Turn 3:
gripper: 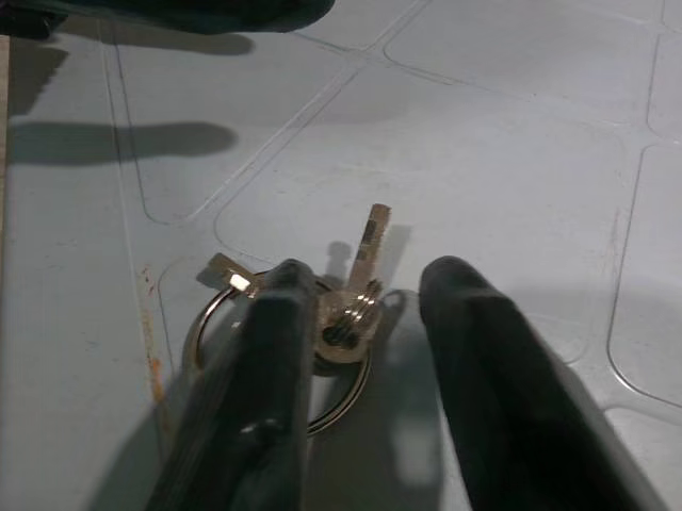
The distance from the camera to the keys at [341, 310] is 112 millimetres.
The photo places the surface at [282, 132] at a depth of 152 millimetres.
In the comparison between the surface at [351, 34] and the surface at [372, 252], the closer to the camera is the surface at [372, 252].
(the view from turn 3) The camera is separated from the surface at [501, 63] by 186 millimetres.
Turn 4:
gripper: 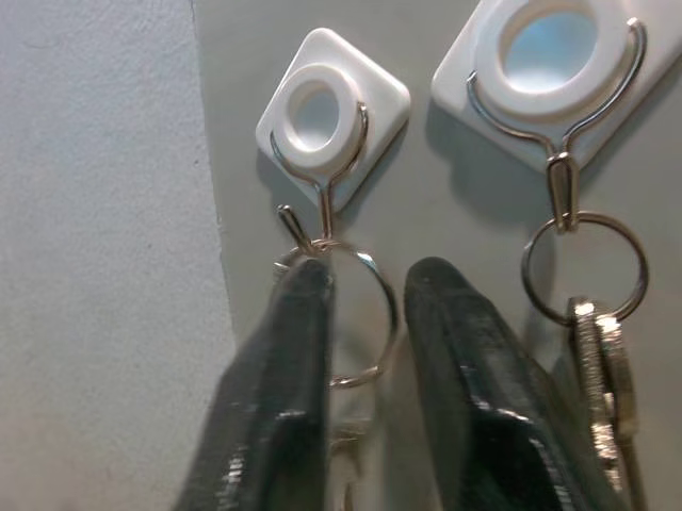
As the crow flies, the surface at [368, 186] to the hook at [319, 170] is 15 millimetres.
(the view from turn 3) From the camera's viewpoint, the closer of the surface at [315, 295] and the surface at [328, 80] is the surface at [315, 295].
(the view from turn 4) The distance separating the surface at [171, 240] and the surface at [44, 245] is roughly 111 millimetres.
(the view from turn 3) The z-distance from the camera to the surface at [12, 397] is 94 millimetres.
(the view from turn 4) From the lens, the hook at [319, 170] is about 118 millimetres away.
